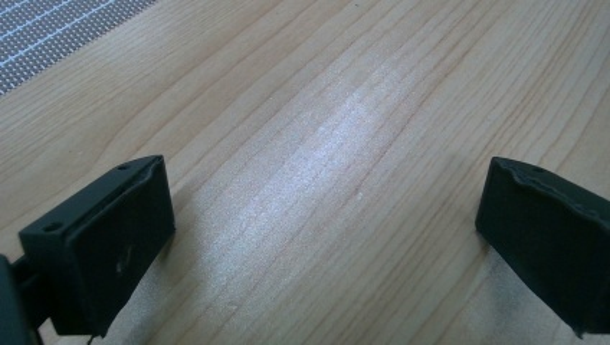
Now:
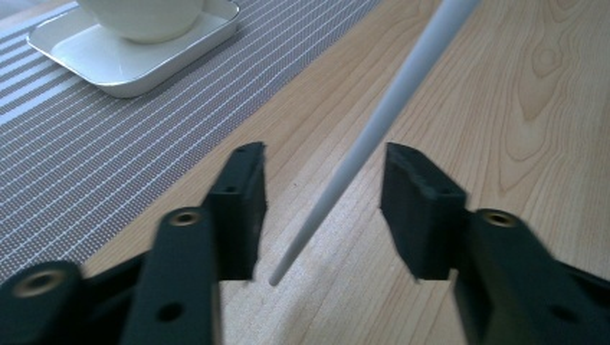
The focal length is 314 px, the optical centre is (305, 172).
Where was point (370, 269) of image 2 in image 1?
[455, 121]
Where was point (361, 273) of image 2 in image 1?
[443, 124]
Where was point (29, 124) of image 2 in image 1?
out of view
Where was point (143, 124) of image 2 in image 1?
out of view
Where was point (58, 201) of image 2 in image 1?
out of view
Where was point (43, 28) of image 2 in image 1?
out of view
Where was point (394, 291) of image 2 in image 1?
[488, 151]
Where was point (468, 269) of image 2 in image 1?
on the gripper
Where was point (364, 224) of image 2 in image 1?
[451, 66]
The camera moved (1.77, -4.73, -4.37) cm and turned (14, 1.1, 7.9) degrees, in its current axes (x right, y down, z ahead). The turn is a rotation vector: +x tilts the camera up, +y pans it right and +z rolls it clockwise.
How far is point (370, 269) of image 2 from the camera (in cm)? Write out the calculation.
Match in image 1: (455, 121)
Lens distortion: small
Corrected for the turn = (455, 121) rotated by (-14, -1.1, -7.9) degrees = (442, 179)
Disparity in y = 179 - 269 = -90 px
Pixels from centre = 179 - 172 = 7 px
Depth = (focal length × move down - pixels from centre × move ahead) / disparity = (314 × (-4.73) - 7 × (-4.37)) / (-90) = (-1485.22 - (-30.59)) / (-90) = -1454.63 / (-90) = 16.2 cm
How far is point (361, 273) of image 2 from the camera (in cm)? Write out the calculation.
Match in image 1: (443, 124)
Lens distortion: small
Corrected for the turn = (443, 124) rotated by (-14, -1.1, -7.9) degrees = (431, 183)
Disparity in y = 183 - 273 = -90 px
Pixels from centre = 183 - 172 = 11 px
Depth = (focal length × move down - pixels from centre × move ahead) / disparity = (314 × (-4.73) - 11 × (-4.37)) / (-90) = (-1485.22 - (-48.07)) / (-90) = -1437.15 / (-90) = 16.0 cm
